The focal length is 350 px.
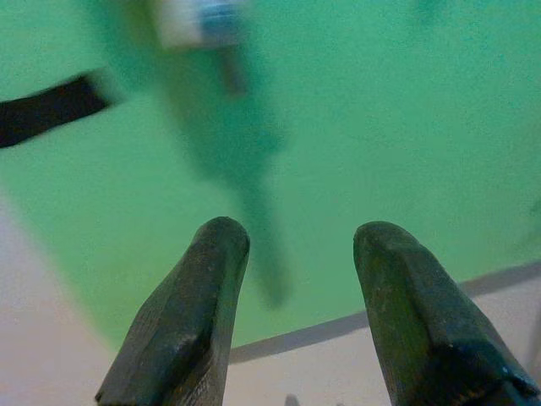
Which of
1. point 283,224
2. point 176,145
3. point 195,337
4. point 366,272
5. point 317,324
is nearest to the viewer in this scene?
point 195,337

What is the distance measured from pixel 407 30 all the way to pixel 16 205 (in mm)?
169

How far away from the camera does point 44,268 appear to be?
0.495 feet

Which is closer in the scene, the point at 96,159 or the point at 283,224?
the point at 96,159

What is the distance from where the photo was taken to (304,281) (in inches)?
7.48

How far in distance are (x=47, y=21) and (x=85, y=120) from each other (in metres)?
0.032

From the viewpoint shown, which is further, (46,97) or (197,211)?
(197,211)

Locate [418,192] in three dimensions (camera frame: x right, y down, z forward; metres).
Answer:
(0.075, -0.005, 0.180)

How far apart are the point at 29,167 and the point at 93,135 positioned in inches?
1.06

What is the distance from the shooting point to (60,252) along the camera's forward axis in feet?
0.484

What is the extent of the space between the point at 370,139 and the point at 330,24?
0.173ft

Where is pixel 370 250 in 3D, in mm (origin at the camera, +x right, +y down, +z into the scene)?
(25, 13, 89)

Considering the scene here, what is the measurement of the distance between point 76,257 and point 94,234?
0.015m

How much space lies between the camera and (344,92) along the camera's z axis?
14.1 cm

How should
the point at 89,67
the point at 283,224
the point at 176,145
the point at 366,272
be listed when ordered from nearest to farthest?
the point at 366,272
the point at 89,67
the point at 176,145
the point at 283,224

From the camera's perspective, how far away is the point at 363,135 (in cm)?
15.4

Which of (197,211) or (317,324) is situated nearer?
(197,211)

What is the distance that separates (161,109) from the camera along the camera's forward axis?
125mm

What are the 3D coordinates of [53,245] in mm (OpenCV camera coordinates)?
(-95, 18, 145)

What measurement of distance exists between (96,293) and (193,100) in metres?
0.106

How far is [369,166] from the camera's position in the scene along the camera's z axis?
163 millimetres

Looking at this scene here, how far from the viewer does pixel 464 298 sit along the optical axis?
66 mm

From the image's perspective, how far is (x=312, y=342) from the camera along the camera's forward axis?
0.763 ft
